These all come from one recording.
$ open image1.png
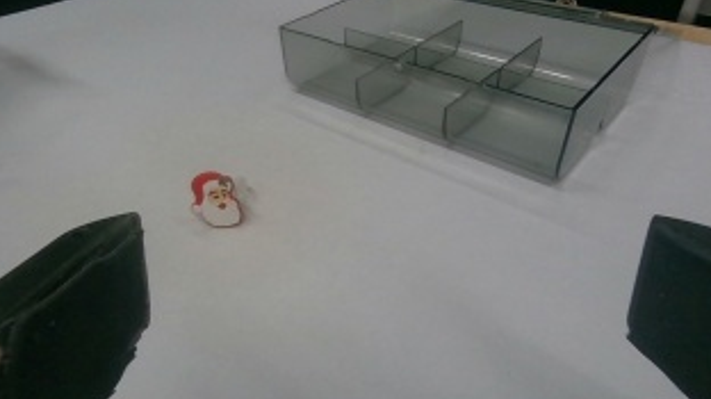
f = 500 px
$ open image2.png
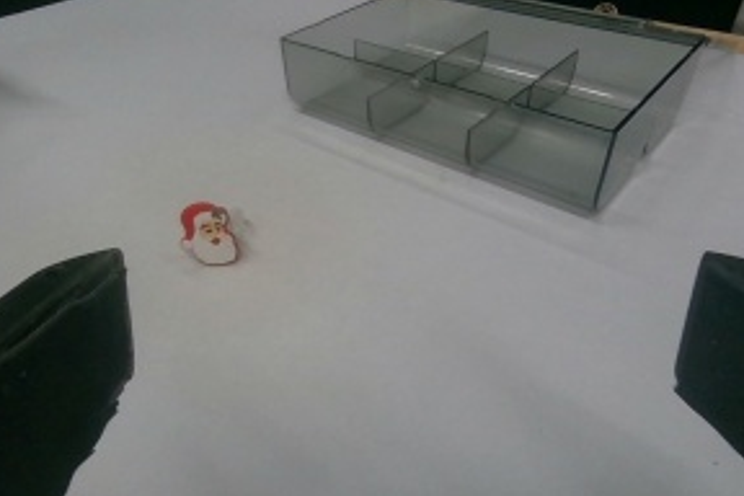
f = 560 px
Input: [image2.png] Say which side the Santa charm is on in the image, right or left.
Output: Left.
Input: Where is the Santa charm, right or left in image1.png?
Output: Left.
